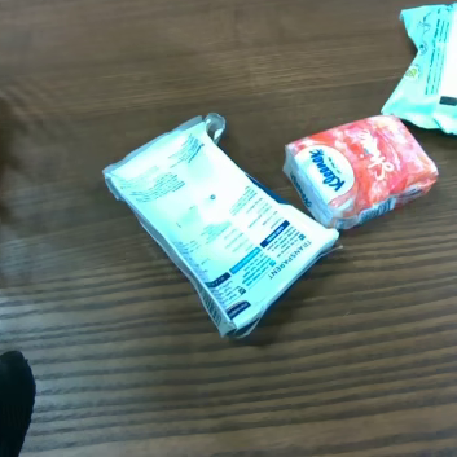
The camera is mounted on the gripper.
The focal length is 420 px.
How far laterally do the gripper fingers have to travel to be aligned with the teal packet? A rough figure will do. 13 cm to the right
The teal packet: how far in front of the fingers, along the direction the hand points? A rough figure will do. 21 cm
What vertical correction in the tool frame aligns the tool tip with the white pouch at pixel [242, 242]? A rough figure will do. 3 cm down
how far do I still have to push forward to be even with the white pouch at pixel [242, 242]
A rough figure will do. 12 cm
